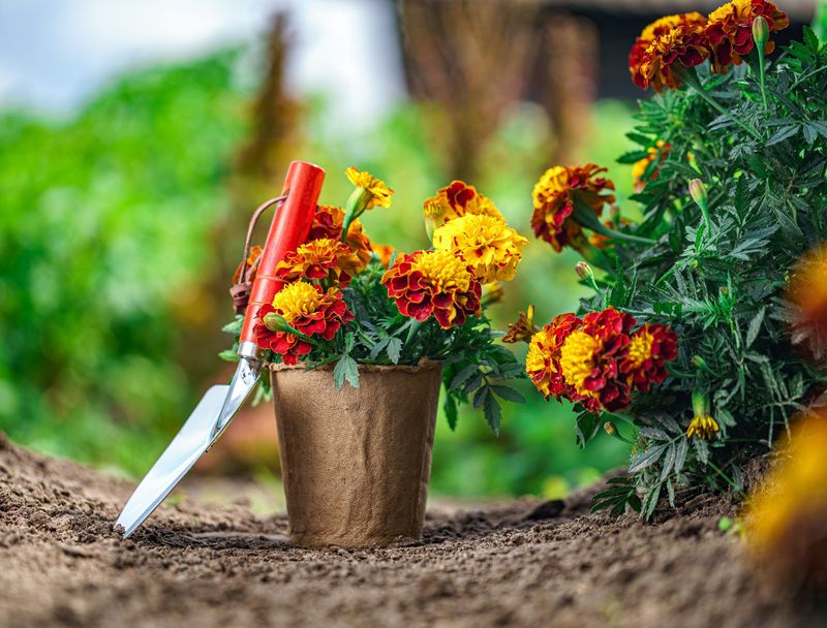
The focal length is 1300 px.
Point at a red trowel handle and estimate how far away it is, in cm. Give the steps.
Pixel: (282, 240)
Endpoints: (239, 351), (311, 163)
Apparent size = sqrt((311 - 239)^2 + (351 - 163)^2) = 201 px
Real size: about 11.1 cm
Depth = focal length * real size / apparent size = 1300 * 11.1 / 201 = 71.8 cm
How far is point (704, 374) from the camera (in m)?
0.623
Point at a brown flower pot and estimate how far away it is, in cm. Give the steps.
Pixel: (356, 452)
Endpoints: (345, 545), (366, 366)
Apparent size = sqrt((366 - 345)^2 + (545 - 366)^2) = 180 px
Real size: about 9.7 cm
Depth = focal length * real size / apparent size = 1300 * 9.7 / 180 = 70.1 cm
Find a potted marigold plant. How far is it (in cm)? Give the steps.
Pixel: (381, 357)
Endpoints: (323, 543), (440, 190)
Apparent size = sqrt((440 - 323)^2 + (543 - 190)^2) = 372 px
Real size: about 20.0 cm
Depth = focal length * real size / apparent size = 1300 * 20.0 / 372 = 69.9 cm
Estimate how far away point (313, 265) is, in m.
0.684
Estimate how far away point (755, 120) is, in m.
0.646
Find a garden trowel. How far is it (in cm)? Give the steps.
Pixel: (248, 350)
Endpoints: (124, 536), (319, 170)
Apparent size = sqrt((319 - 124)^2 + (536 - 170)^2) = 415 px
Real size: about 22.6 cm
Depth = focal length * real size / apparent size = 1300 * 22.6 / 415 = 70.8 cm
